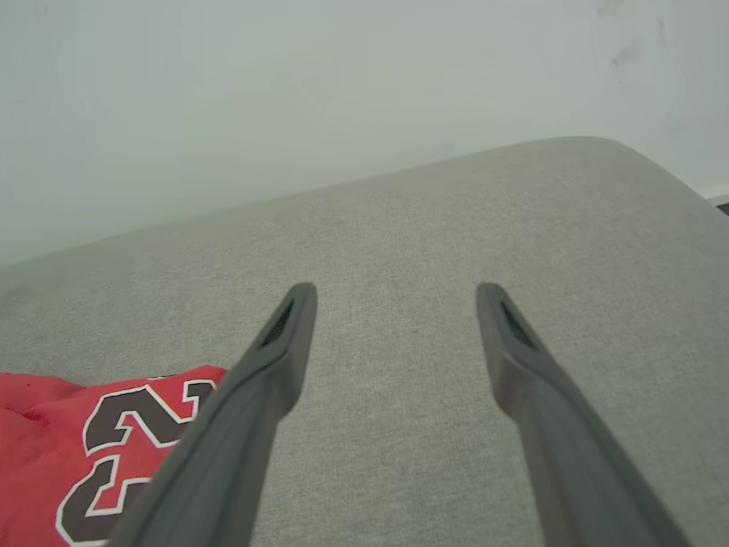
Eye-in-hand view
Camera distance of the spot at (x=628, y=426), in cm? Around 20.7 cm
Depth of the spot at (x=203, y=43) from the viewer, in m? Around 0.534 m
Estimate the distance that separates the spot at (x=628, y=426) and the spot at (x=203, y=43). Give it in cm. Around 61.8 cm
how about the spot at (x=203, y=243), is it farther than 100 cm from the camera No
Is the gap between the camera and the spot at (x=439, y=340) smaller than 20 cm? No
